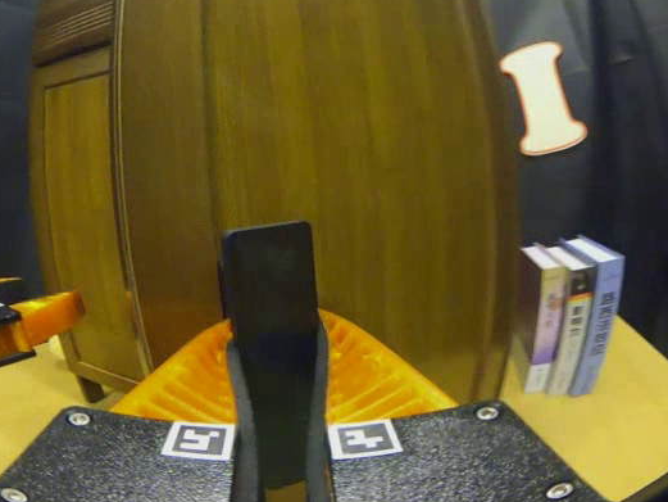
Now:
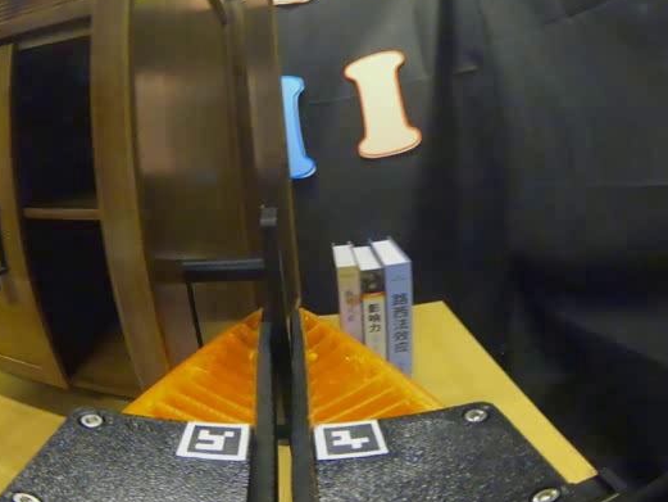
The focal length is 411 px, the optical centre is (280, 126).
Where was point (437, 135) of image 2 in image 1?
[601, 128]
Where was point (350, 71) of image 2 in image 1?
[506, 64]
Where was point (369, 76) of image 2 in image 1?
[526, 69]
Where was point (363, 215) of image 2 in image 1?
[531, 214]
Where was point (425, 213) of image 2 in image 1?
[591, 211]
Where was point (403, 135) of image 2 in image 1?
[568, 130]
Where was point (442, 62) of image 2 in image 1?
[599, 52]
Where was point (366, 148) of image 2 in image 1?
[528, 145]
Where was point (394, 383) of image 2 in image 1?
on the gripper
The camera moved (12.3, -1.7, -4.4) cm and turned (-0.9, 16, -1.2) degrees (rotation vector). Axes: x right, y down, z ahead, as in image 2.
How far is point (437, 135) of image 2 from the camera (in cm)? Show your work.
Same point in image 1: (601, 128)
Lens distortion: too large to triangulate
Depth ≈ 100.6 cm
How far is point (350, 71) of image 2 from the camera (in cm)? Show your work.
Same point in image 1: (506, 64)
Lens distortion: too large to triangulate
Depth ≈ 105.9 cm
